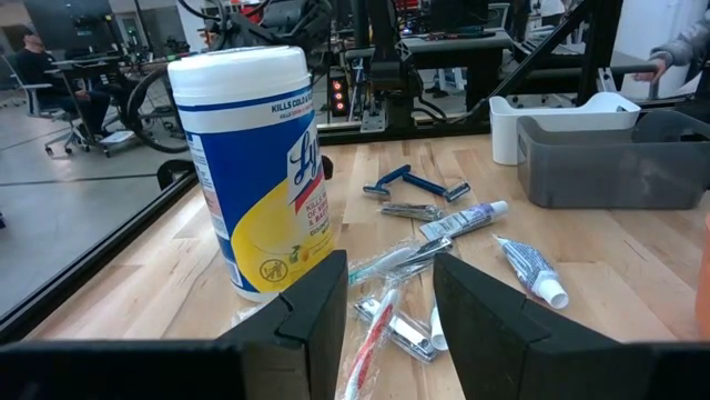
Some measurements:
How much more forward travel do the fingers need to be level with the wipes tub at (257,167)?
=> approx. 4.2 inches
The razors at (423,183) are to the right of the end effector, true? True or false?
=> true
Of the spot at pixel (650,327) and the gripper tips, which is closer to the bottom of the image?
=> the spot at pixel (650,327)
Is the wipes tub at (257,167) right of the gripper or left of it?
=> left
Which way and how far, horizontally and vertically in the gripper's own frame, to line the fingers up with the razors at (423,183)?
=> right: 2.4 inches, then down: 2.4 inches
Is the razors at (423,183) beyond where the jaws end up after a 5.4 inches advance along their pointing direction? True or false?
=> true
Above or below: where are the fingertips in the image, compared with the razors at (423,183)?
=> below
